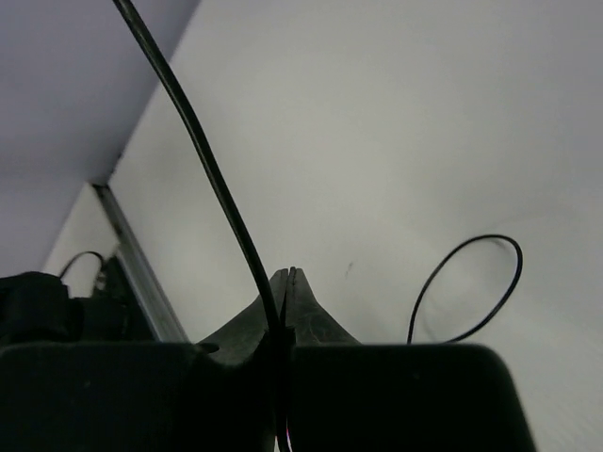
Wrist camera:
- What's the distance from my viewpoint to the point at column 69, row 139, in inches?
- 22.7 in
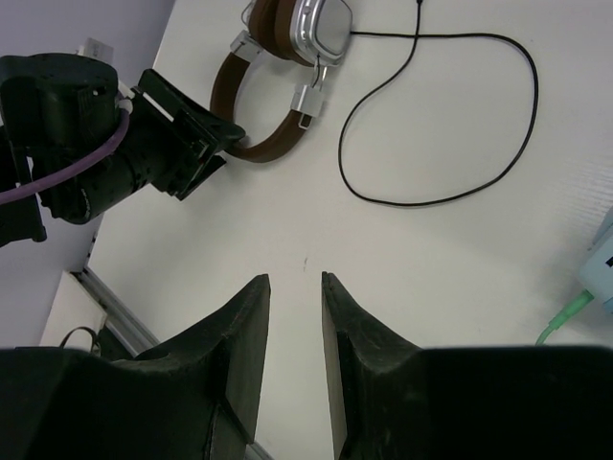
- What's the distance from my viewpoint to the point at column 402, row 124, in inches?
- 13.2 in
